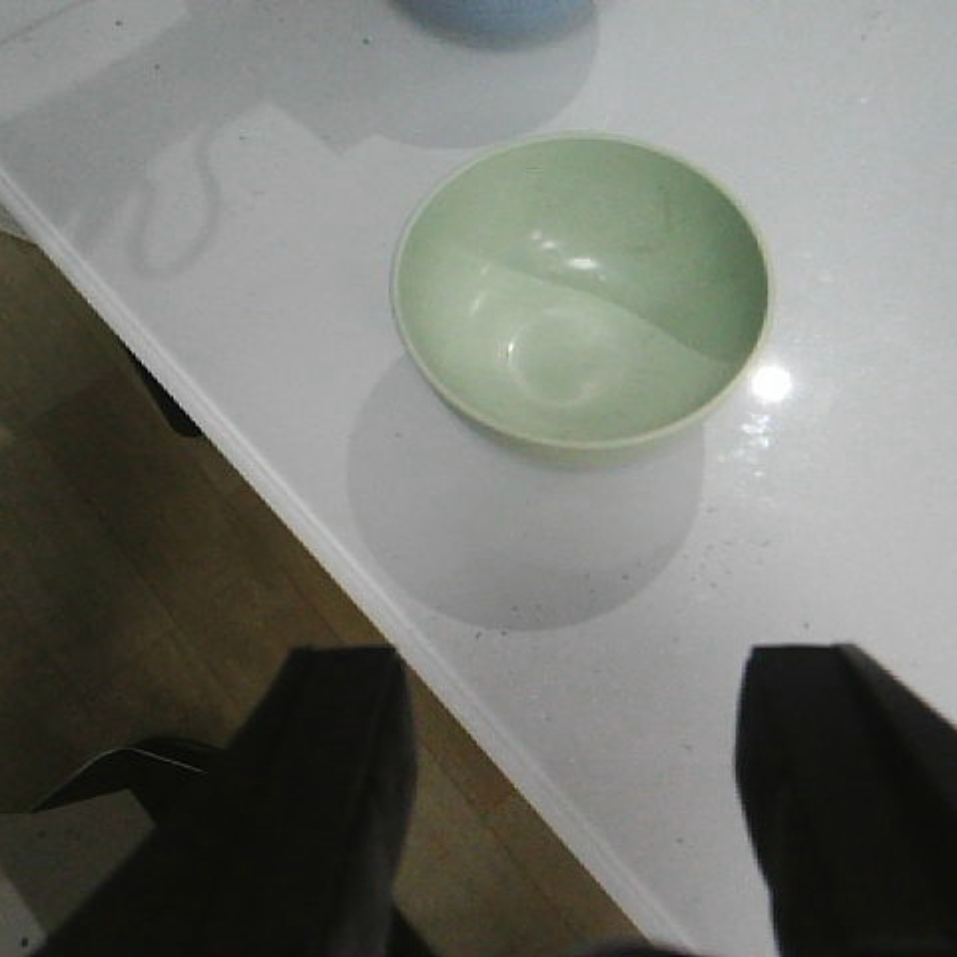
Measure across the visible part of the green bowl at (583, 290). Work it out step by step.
Actual span ~ 12.8 cm
Edge pixels: (393, 292), (768, 292)
Span in pixels = 768 - 393 = 375 px
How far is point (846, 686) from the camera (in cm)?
10.1
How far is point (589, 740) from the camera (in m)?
0.331
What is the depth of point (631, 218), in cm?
38.1
